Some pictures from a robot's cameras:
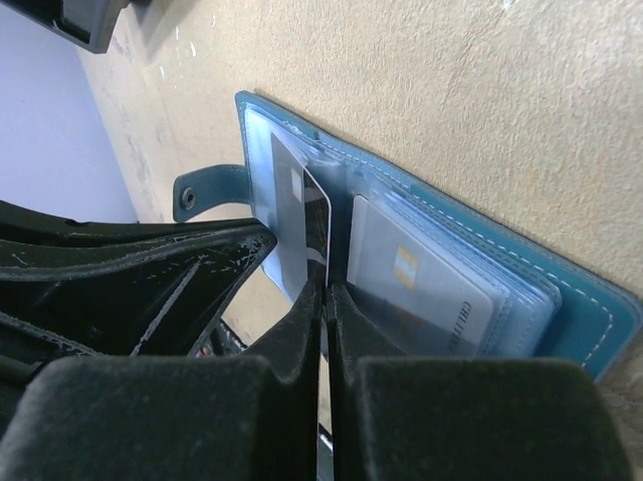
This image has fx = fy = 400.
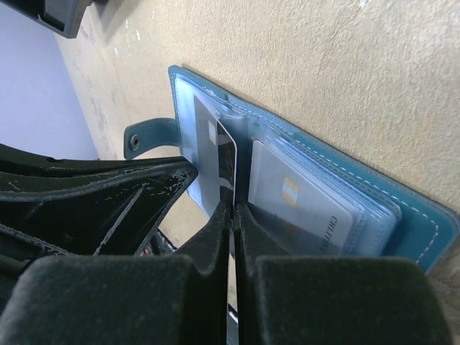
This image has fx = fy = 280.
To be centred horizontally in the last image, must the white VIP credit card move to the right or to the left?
left
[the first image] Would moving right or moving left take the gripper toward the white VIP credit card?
right
